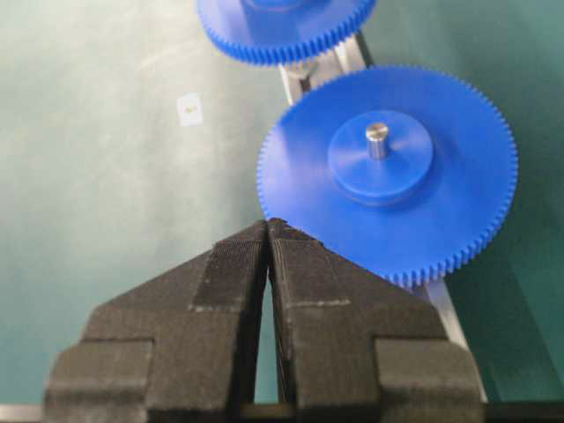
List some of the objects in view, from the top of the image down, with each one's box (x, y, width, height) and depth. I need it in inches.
- metal rail: [280, 33, 207, 369], 16.4 in
- blue plastic gear: [257, 66, 261, 221], 12.3 in

